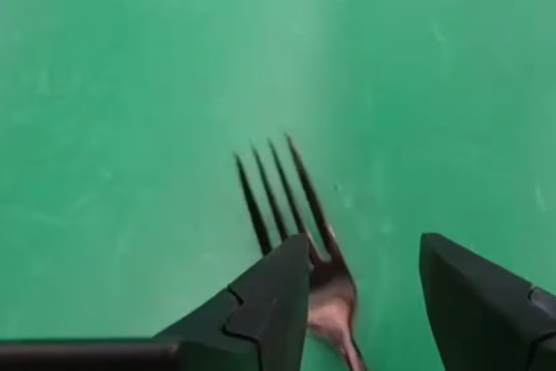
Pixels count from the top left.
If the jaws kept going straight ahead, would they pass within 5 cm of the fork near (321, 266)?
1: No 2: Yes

2

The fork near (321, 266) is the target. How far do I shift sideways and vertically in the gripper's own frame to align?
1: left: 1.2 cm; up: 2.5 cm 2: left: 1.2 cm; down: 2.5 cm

2

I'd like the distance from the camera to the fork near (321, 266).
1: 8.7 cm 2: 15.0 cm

2

